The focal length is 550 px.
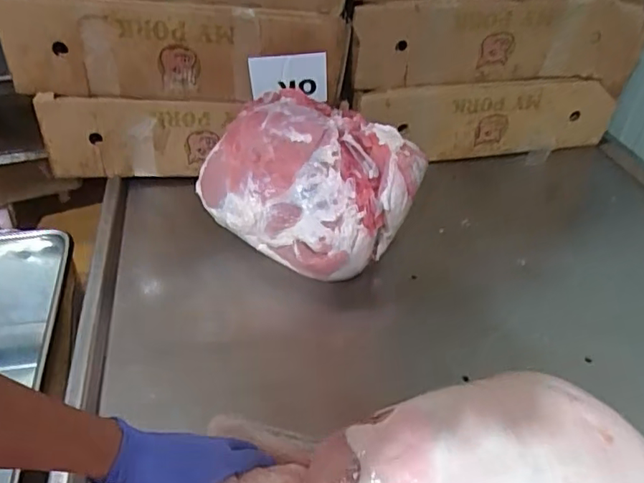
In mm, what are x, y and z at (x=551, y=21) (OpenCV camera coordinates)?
(427, -409, 1049)

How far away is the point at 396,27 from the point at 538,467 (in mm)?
801

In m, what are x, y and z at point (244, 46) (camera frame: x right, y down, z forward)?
(-0.133, -0.330, 0.942)

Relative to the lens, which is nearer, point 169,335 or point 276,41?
point 276,41

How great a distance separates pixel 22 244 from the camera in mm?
1156

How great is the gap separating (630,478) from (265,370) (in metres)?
0.84

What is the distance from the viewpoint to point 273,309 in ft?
3.20

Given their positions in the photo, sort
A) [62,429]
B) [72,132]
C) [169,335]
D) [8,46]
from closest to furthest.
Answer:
[62,429] < [8,46] < [72,132] < [169,335]

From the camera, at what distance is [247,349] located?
3.986ft

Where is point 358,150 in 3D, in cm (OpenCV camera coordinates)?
(5.6, -13.8, 84.9)

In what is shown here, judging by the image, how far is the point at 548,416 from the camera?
498 millimetres

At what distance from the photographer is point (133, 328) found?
1.18 metres

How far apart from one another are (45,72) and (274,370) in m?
0.73

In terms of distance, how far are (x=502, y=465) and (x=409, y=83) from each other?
838mm

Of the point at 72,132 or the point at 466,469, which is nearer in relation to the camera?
the point at 466,469

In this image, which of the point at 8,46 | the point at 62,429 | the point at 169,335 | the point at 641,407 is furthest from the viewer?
the point at 169,335

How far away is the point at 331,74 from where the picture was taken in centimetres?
104.1

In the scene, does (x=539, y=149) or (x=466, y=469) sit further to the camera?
(x=539, y=149)

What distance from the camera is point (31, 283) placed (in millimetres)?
1289

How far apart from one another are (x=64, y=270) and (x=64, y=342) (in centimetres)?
17.1

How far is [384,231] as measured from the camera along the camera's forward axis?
0.86 m

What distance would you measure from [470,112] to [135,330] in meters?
0.84

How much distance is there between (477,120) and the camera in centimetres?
116.7
